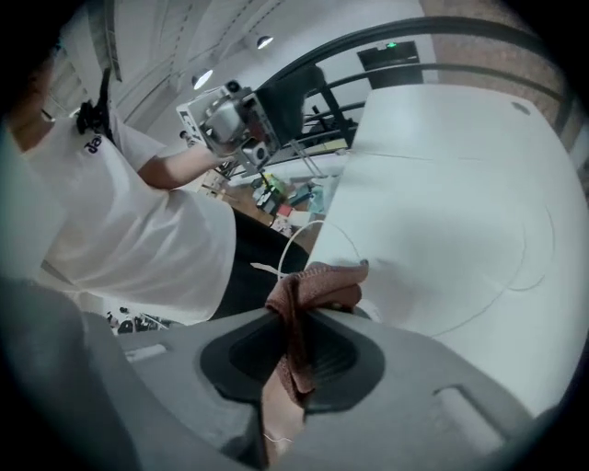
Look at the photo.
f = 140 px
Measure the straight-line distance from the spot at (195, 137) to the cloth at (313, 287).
Taking depth into account, the spot at (195, 137) and the cloth at (313, 287) are 28.0 centimeters apart.
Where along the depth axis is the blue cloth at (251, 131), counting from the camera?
I don't see a blue cloth.
